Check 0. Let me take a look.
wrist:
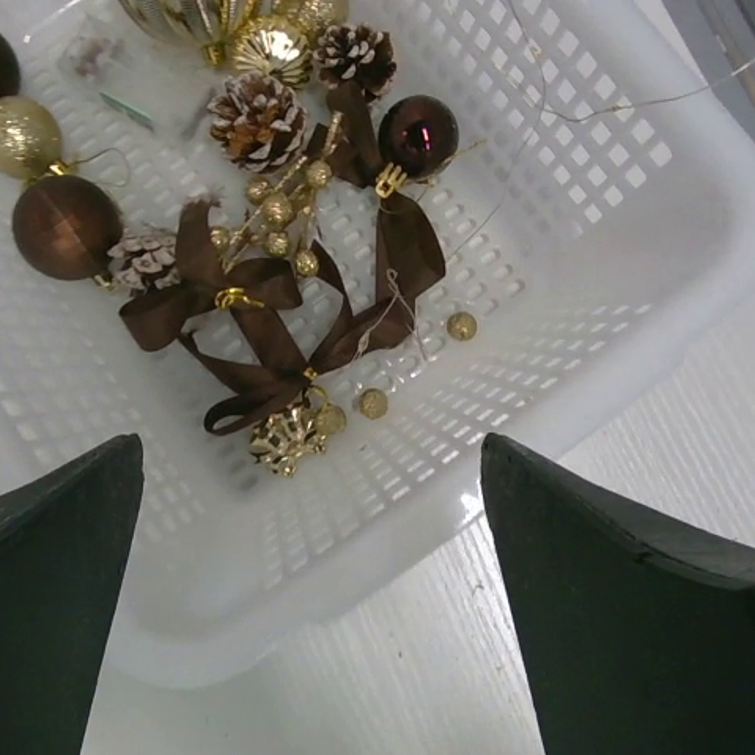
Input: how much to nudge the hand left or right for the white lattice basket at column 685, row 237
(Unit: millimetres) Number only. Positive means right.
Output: 128
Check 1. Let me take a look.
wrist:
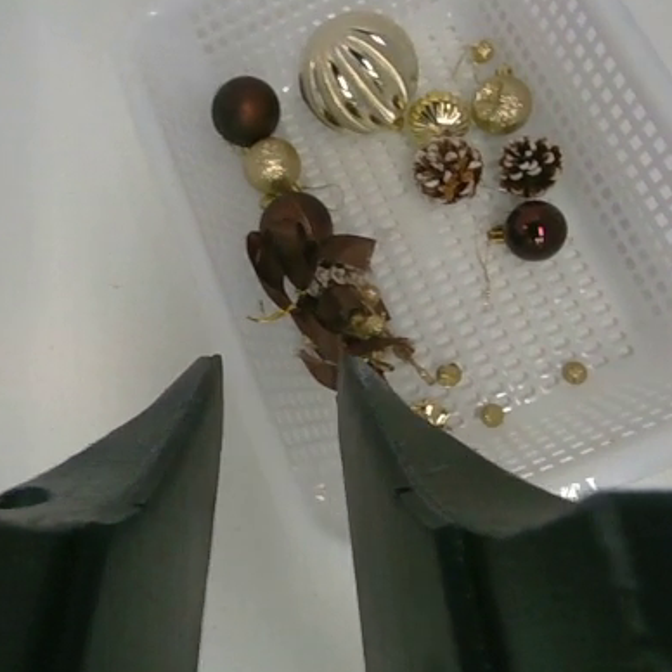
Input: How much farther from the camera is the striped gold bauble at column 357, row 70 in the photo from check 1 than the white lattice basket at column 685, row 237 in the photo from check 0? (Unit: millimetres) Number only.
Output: 207
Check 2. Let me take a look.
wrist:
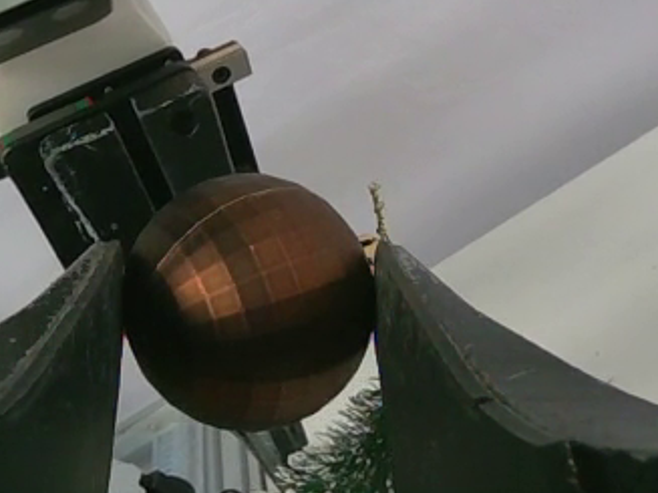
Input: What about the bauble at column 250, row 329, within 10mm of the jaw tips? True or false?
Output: false
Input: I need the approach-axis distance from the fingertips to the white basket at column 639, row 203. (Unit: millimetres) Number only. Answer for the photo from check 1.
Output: 193
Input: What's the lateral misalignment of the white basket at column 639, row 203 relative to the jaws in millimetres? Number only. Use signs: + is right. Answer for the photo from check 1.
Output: 199
